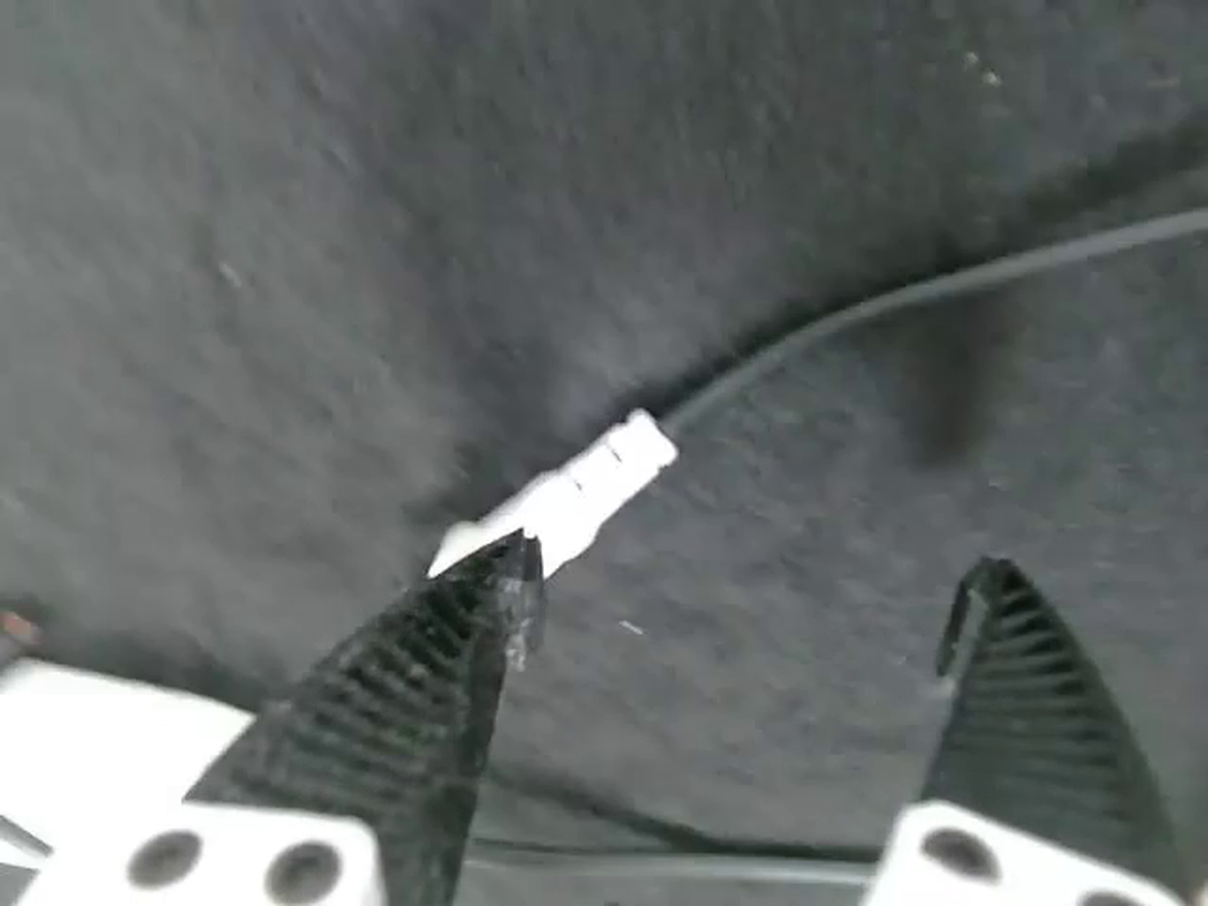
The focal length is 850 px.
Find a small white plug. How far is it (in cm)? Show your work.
Position in the image: (569, 495)
Edge pixels: (531, 479), (579, 554)
Span in the image = √((579 - 531)² + (554 - 479)²) = 89 px
True span ≈ 1.5 cm
Depth = focal length × true span / span in the image = 850 × 1.5 / 89 = 14.3 cm
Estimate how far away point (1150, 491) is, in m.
0.126
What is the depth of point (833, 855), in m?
0.170
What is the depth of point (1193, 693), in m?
0.144
